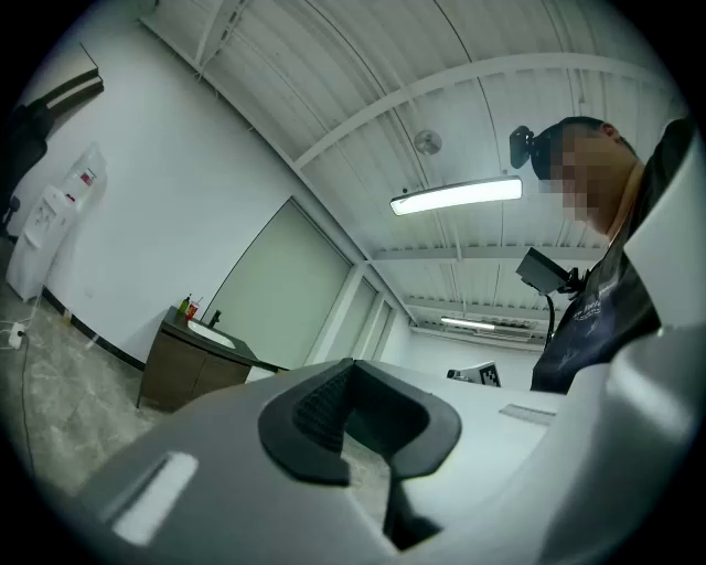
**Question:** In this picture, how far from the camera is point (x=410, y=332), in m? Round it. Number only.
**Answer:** 4.8

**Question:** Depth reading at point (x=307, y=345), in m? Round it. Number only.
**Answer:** 2.3

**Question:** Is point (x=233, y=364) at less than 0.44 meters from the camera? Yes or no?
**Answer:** No

